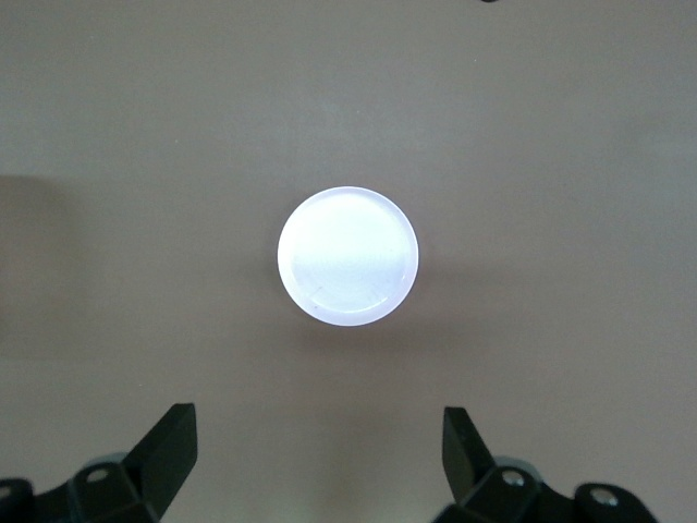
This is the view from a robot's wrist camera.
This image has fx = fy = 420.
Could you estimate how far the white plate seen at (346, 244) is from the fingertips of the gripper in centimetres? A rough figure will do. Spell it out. Forty-one centimetres
